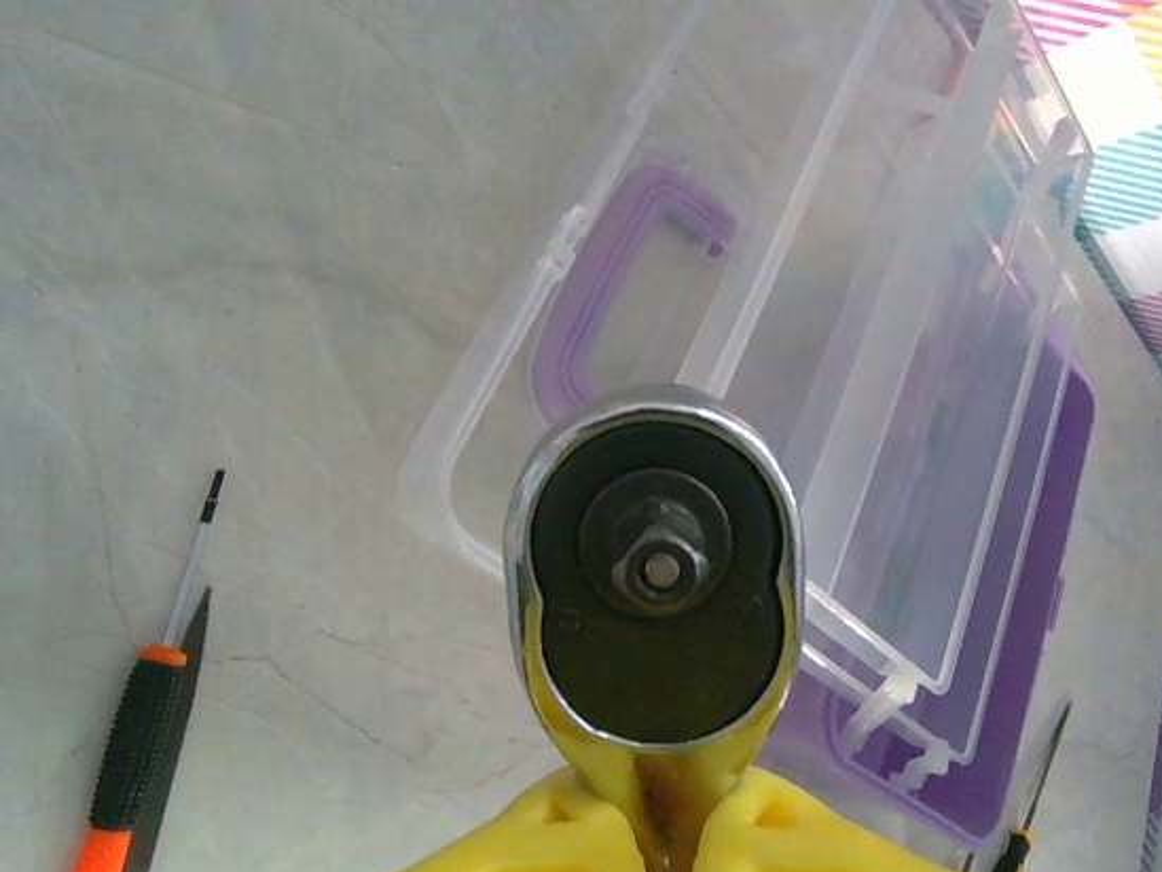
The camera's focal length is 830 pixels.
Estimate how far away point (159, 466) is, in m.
0.23
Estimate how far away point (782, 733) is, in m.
0.33
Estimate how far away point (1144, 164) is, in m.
0.58
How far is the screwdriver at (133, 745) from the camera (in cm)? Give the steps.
Real size ≈ 1.9 cm
Endpoints: (108, 738), (176, 759)
Apparent size = √((176 - 108)² + (759 - 738)²) = 71 px
Distance from the camera = focal length · real size / apparent size = 830 · 1.9 / 71 = 22.2 cm
